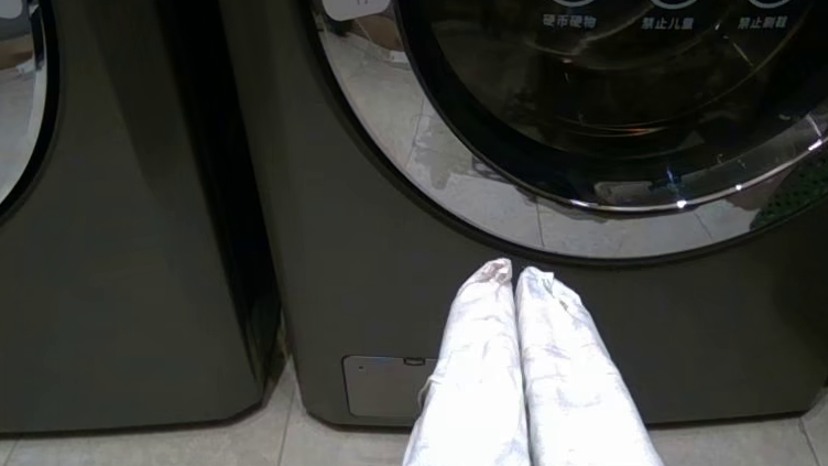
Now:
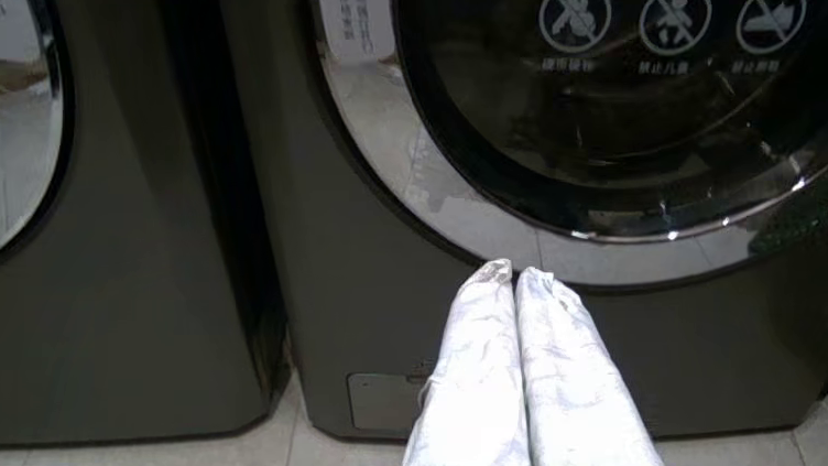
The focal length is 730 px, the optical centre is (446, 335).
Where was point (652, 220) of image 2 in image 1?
[658, 190]
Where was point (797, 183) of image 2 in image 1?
[808, 148]
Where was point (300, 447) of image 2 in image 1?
[294, 436]
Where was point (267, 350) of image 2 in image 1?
[260, 338]
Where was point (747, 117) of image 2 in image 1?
[754, 77]
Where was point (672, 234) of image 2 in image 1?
[680, 202]
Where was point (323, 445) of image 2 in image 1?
[317, 433]
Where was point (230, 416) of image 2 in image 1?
[222, 405]
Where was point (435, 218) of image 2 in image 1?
[437, 193]
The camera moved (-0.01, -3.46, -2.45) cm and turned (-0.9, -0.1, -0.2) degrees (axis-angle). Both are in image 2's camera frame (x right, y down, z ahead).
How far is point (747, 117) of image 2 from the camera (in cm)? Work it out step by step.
Same point in image 1: (754, 77)
Lens distortion: small
With the camera's turn undone = (754, 77) rotated by (0.9, 0.1, 0.2) degrees = (758, 65)
Shift in y = 65 − 117 = -52 px
Pixels from centre = 65 − 335 = -270 px
Depth = (focal length × move down − pixels from centre × move ahead) / shift = (730 × (-3.46) − (-270) × (-2.45)) / (-52) = (-2525.8 − 661.5) / (-52) = -3187.3 / (-52) = 61.3 cm
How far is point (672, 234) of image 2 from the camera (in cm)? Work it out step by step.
Same point in image 1: (680, 202)
Lens distortion: small
With the camera's turn undone = (680, 202) rotated by (0.9, 0.1, 0.2) degrees = (683, 191)
Shift in y = 191 − 234 = -43 px
Pixels from centre = 191 − 335 = -144 px
Depth = (focal length × move down − pixels from centre × move ahead) / shift = (730 × (-3.46) − (-144) × (-2.45)) / (-43) = (-2525.8 − 352.8) / (-43) = -2878.6 / (-43) = 66.9 cm
